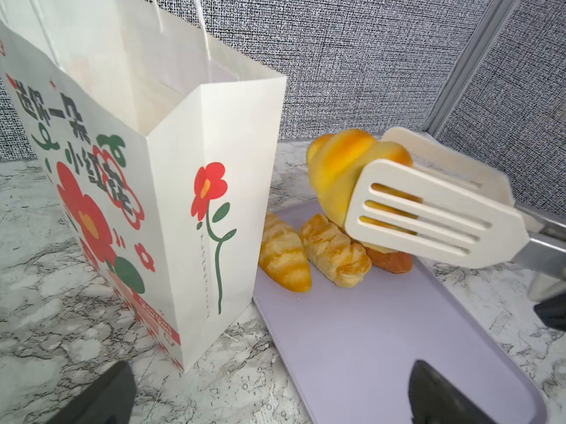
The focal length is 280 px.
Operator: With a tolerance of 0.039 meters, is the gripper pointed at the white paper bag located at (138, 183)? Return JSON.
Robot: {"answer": false}
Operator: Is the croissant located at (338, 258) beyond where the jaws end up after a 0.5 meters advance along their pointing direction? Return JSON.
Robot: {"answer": false}
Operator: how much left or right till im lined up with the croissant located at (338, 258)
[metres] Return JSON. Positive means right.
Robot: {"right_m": 0.099}
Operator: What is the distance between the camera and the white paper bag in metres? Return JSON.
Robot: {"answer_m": 0.137}
